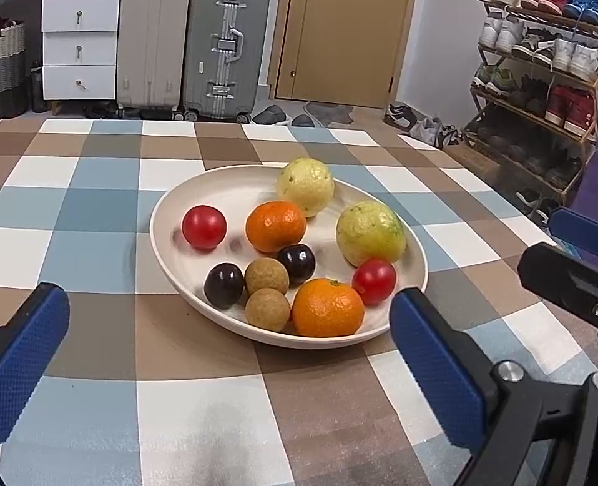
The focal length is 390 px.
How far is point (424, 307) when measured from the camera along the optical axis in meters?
0.102

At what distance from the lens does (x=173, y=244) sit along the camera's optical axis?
285mm

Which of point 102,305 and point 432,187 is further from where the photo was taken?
point 432,187

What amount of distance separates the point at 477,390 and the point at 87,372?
0.199 metres

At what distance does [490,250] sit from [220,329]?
12.13 inches

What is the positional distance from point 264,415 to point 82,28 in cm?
173.1

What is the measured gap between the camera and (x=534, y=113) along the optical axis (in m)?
1.461

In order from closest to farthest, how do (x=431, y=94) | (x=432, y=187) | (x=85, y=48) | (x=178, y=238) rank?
1. (x=178, y=238)
2. (x=432, y=187)
3. (x=85, y=48)
4. (x=431, y=94)

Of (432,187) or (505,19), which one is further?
(505,19)

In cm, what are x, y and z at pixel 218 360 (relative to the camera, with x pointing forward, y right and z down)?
(22.4, -4.6, 7.3)

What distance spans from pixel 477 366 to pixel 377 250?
0.218 metres

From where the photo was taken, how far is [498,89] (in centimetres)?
162.3

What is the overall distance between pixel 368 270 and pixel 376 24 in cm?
243.2

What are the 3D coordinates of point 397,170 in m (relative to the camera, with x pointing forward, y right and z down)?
(0.522, 0.140, -0.097)

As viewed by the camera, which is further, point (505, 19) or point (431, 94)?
point (431, 94)

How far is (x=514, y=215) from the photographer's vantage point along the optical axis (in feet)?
1.589

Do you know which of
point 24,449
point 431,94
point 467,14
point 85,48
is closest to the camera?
point 24,449

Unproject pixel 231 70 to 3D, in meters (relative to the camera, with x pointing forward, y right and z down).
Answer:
(1.578, -0.290, -0.771)

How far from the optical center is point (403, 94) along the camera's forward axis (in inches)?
101.61

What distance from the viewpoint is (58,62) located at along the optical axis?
1.344 meters

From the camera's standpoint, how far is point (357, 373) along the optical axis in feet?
0.782

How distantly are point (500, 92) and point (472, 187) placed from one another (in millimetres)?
1467

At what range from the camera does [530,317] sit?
312 mm
